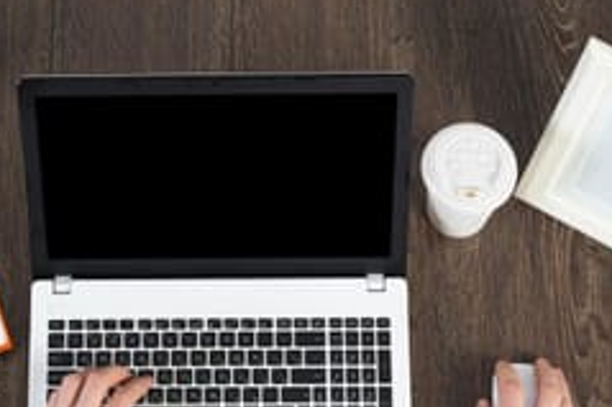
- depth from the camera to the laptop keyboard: 177 cm
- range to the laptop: 178 cm
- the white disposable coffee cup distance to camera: 173 cm
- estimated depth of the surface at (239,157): 173 cm
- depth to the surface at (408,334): 178 cm
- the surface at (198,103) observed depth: 172 cm
